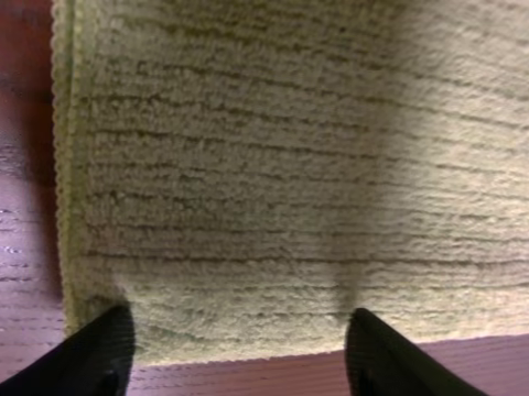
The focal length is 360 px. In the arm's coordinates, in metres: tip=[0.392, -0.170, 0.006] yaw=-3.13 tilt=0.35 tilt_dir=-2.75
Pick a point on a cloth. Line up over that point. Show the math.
Cloth: at (320, 150)
Where the gripper would land: (225, 309)
Gap right in the image ≈ 0.026 m
Gap up in the image ≈ 0.045 m
Image right, in the arm's axes = (cos(yaw), sin(yaw)) = (cos(-3.13), sin(-3.13)) = (-1.000, -0.012)
Image up, in the arm's axes = (-sin(yaw), cos(yaw)) = (0.012, -1.000)
Move = gap right × image right + gap up × image up = 0.026 × (-1.000, -0.012) + 0.045 × (0.012, -1.000) = (-0.025, -0.045) m
Goal = tip + move = (0.392, -0.170) + (-0.025, -0.045) = (0.367, -0.215) m
Length of the move = √((-0.025)² + (-0.045)²) = 0.051 m
Lined up before the move (within 0.02 m)? 0.051 ≥ 0.02, so no
